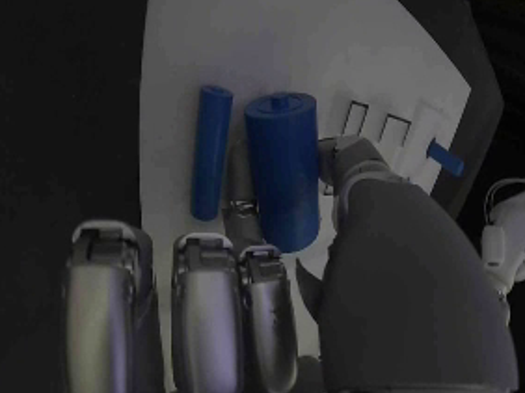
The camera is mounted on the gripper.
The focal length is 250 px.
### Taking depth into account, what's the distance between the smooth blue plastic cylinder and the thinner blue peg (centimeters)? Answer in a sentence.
The straight-line distance between the smooth blue plastic cylinder and the thinner blue peg is 3.1 cm.

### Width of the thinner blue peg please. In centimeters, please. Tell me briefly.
Edge to edge, the thinner blue peg spans 1.5 cm.

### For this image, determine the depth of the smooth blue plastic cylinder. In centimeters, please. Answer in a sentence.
From the look of it, the smooth blue plastic cylinder is 11.0 cm from the camera.

